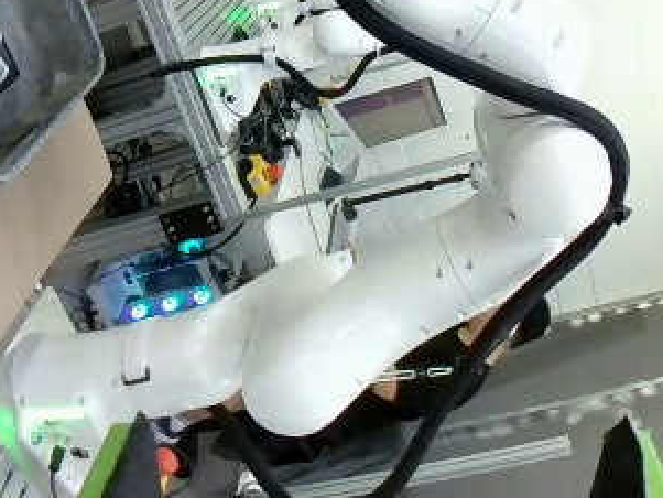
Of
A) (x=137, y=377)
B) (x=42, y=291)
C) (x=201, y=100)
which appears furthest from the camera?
(x=201, y=100)

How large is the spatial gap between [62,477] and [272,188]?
4.380 ft

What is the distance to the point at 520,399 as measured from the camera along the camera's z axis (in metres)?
3.822

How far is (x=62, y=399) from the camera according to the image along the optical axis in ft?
2.810

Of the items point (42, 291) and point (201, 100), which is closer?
point (42, 291)

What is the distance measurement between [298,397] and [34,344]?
1.146 ft

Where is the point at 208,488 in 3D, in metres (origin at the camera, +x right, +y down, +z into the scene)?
(-0.208, 0.402, 1.298)

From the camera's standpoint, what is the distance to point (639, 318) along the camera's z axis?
401.1 cm

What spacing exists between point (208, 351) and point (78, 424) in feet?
0.593

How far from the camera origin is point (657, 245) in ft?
12.396

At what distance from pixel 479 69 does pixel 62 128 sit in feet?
1.658

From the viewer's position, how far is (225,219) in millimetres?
2012

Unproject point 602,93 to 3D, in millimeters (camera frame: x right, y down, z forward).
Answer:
(1214, -696, 3407)

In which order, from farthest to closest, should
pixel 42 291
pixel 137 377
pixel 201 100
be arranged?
pixel 201 100
pixel 42 291
pixel 137 377

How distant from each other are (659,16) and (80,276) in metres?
2.593

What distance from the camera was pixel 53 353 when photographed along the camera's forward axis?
0.891 m

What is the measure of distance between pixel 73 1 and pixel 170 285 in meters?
1.976

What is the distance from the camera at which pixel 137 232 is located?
207.9 cm

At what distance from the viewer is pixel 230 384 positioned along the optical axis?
84.8cm

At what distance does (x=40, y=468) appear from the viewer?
2.831 feet

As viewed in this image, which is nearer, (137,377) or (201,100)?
(137,377)

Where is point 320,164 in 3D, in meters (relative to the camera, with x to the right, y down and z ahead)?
(-0.038, -0.291, 2.743)
